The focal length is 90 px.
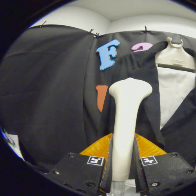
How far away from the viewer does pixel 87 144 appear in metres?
0.972

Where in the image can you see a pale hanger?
[175, 55]

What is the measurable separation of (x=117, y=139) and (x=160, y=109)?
0.487ft

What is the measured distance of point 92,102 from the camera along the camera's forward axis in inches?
33.18

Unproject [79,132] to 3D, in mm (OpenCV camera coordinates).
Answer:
(-234, 421, 887)

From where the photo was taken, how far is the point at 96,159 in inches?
2.49

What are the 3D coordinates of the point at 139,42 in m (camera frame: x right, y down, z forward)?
(0.320, -0.578, 0.562)

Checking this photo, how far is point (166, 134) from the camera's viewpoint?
0.496 ft

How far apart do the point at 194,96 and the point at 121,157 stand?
20.5 centimetres

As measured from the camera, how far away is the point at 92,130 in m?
0.898

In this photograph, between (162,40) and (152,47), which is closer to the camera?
(152,47)

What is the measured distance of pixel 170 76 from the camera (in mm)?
155

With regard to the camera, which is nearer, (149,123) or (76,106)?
(149,123)

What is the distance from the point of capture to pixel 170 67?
0.537 feet

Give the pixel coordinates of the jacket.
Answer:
(193, 109)

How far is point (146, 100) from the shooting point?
178 millimetres

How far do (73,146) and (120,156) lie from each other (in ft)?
3.249

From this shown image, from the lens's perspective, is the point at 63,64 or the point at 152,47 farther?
the point at 63,64

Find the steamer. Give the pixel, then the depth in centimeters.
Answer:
[126, 114], 12.1 centimeters

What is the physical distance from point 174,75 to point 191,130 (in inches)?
6.77
